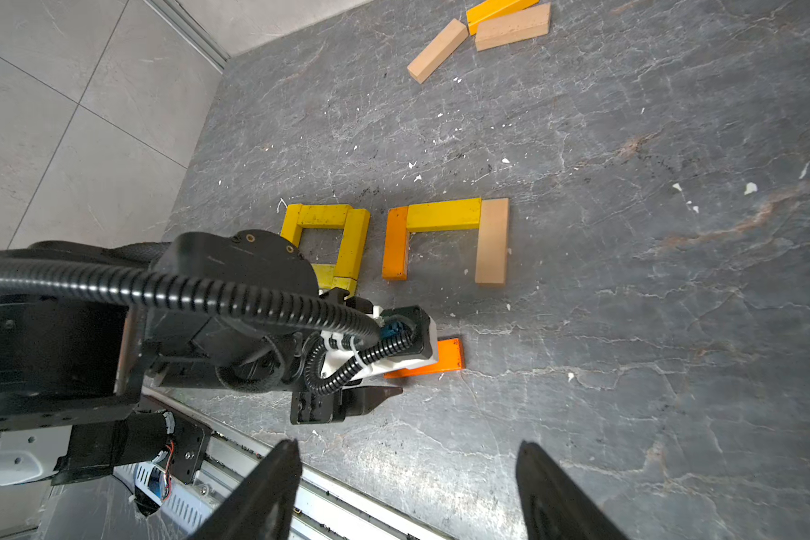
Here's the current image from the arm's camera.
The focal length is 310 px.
How far forward, along the gripper's axis, is the yellow square located at 320,216 from the tips of the jaws?
[A] 37.3 cm [B] 64.1 cm
[A] 37.3 cm
what's the side-to-side gap from the fingers to the yellow square located at 320,216
[A] 13.5 cm right [B] 13.5 cm left
[B] 13.5 cm left
